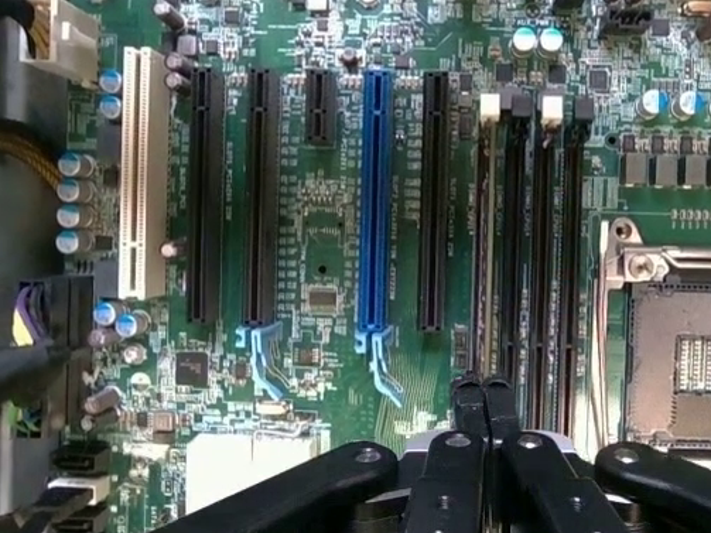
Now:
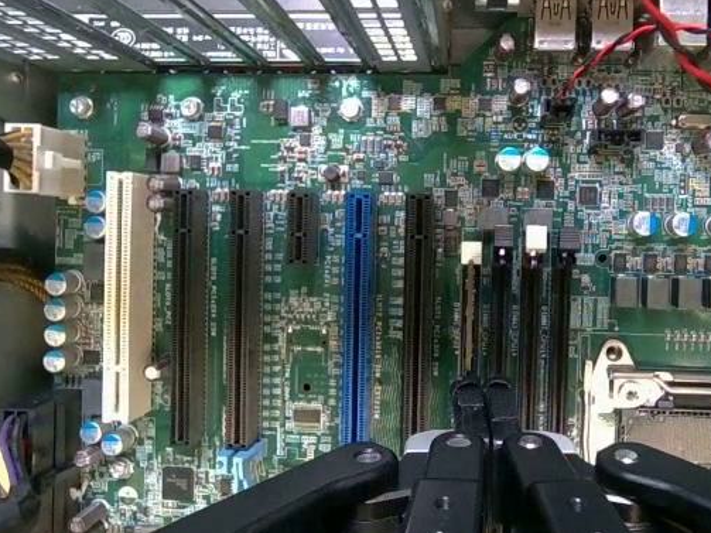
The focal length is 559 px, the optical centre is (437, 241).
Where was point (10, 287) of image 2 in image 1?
[22, 166]
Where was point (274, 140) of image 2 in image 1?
[292, 25]
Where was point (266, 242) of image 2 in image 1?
[283, 125]
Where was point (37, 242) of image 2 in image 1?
[48, 125]
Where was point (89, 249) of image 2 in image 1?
[103, 132]
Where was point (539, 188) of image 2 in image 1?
[551, 73]
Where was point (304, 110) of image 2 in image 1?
out of view
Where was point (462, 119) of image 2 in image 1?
[477, 6]
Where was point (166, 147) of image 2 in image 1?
[181, 32]
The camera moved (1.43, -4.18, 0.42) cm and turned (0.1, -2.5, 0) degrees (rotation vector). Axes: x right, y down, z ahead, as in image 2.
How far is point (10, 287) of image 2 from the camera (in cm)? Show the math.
In image 1: (22, 166)
Lens distortion: small
Without the rotation = (22, 166) rotated by (-0.1, 2.5, 0) degrees = (59, 169)
Parallax in y = 169 - 287 = -118 px
Pixels from centre = 169 - 241 = -72 px
Depth = (focal length * move down - pixels from centre * move ahead) / parallax = (559 * (-4.18) - (-72) * 0.42) / (-118) = (-2336.62 - (-30.24)) / (-118) = -2306.38 / (-118) = 19.5 cm
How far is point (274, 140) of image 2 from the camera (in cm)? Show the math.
In image 1: (292, 25)
Lens distortion: small
Without the rotation = (292, 25) rotated by (-0.1, 2.5, 0) degrees = (318, 28)
Parallax in y = 28 - 140 = -112 px
Pixels from centre = 28 - 241 = -213 px
Depth = (focal length * move down - pixels from centre * move ahead) / parallax = (559 * (-4.18) - (-213) * 0.42) / (-112) = (-2336.62 - (-89.46)) / (-112) = -2247.16 / (-112) = 20.1 cm
